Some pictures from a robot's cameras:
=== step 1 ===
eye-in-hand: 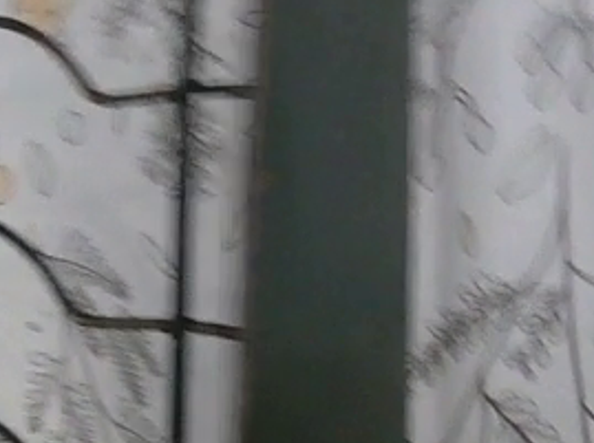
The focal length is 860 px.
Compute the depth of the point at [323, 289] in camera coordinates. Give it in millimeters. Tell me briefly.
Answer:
145 mm or so.
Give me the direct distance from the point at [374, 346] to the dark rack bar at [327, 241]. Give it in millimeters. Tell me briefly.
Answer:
Roughly 19 mm.
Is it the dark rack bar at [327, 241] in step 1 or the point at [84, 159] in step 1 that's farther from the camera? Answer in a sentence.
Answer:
The point at [84, 159] in step 1 lies farther out.
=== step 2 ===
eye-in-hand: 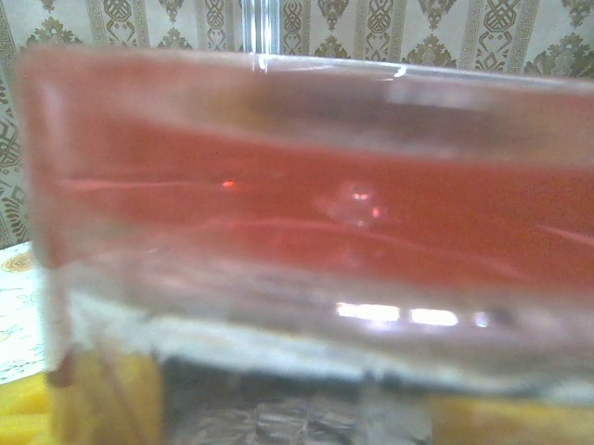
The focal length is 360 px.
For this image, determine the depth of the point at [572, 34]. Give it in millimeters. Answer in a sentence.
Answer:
The camera is 358 mm from the point at [572, 34].
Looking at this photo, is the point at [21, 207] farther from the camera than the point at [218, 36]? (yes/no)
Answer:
No
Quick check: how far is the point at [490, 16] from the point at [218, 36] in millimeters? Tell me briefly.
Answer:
Estimated: 350 mm.
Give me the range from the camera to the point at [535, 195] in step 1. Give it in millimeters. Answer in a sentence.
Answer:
I'd say 134 mm.
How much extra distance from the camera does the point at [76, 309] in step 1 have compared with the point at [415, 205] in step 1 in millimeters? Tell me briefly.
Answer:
Close to 25 mm.
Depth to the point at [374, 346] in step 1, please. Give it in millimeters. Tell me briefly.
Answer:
Roughly 141 mm from the viewpoint.
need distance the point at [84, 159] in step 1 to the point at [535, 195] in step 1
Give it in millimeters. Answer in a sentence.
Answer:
The distance is about 84 mm.
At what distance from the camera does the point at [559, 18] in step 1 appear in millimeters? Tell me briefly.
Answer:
Roughly 135 mm.
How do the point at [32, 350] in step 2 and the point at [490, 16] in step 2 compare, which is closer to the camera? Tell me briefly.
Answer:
The point at [32, 350] in step 2.
